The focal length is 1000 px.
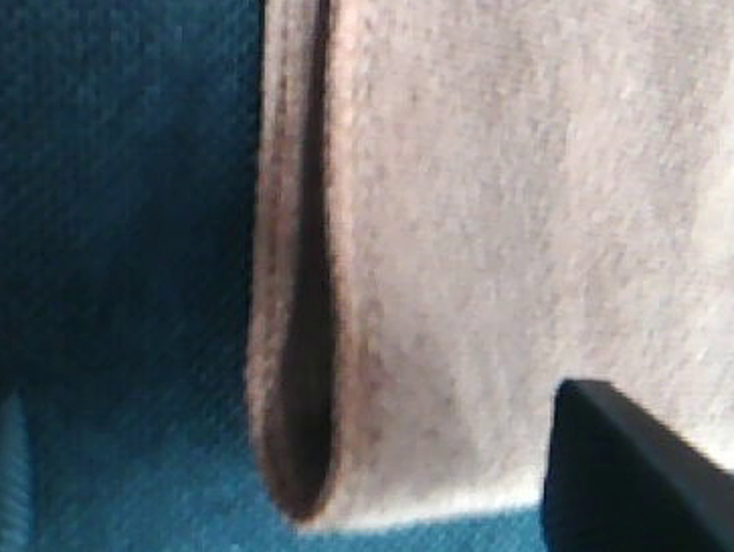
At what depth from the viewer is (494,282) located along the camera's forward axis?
0.13m

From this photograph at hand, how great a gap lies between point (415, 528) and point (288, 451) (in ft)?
0.08

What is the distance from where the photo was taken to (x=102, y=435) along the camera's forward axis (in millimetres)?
115

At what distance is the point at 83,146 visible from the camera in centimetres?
10.7

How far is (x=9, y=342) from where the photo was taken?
10.9cm

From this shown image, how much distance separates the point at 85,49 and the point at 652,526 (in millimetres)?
74

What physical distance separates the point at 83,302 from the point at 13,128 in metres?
0.02

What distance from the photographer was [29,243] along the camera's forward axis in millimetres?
107

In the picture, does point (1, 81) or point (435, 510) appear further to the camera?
point (435, 510)

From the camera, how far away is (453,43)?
119 mm

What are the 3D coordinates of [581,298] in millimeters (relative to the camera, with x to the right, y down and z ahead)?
(29, 3, 138)

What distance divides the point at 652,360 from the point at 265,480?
0.192ft

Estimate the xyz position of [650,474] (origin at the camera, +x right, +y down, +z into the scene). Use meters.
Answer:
(0.026, 0.018, 0.098)

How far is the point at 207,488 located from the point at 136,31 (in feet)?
0.18

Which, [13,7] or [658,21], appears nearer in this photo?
[13,7]

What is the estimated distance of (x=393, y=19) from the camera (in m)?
0.12

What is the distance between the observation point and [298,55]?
0.12m

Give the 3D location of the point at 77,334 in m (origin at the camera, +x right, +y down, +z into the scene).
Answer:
(-0.033, 0.007, 0.112)

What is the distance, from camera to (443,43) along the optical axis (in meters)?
0.12

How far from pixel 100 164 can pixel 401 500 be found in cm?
5.9

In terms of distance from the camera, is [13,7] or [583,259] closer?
[13,7]
